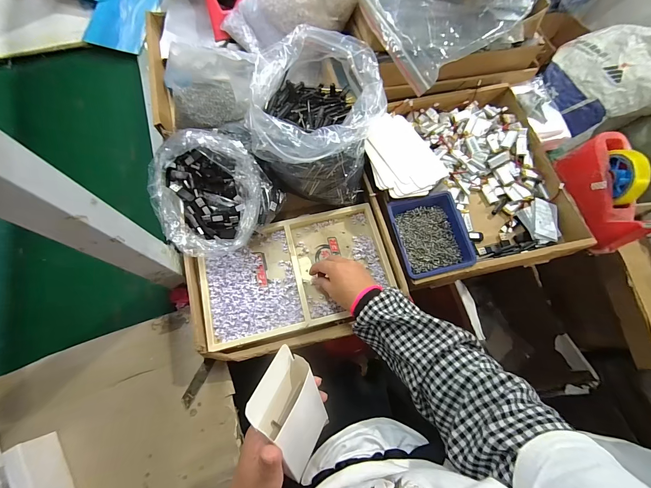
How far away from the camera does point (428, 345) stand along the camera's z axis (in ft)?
1.135

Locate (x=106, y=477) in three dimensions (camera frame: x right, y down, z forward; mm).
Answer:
(-324, 346, 432)

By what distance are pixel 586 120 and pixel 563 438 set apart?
1.285 metres

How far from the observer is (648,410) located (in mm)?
722

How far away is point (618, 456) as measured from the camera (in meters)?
0.540

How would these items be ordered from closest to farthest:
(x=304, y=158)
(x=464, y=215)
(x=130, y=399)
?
(x=304, y=158) < (x=130, y=399) < (x=464, y=215)

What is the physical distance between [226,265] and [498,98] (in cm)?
67.5

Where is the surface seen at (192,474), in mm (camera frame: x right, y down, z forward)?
(-198, 343, 435)

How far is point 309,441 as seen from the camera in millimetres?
320

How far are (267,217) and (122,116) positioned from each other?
1.471ft

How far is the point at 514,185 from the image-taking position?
1.943ft

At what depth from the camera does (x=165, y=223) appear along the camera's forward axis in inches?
18.29

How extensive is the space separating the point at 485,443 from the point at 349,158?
0.391 meters

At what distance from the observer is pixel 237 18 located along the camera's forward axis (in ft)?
2.046

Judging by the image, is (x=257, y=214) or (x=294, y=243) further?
(x=294, y=243)

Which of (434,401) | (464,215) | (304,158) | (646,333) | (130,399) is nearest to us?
(434,401)

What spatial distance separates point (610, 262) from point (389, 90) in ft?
2.114

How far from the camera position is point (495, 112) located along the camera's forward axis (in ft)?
1.979

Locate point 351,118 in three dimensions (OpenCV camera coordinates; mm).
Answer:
(40, -192, 448)

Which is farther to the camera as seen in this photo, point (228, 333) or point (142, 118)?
point (142, 118)

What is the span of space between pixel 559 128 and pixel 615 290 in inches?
15.88

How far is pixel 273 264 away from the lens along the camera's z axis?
530 mm

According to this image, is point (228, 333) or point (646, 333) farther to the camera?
point (646, 333)
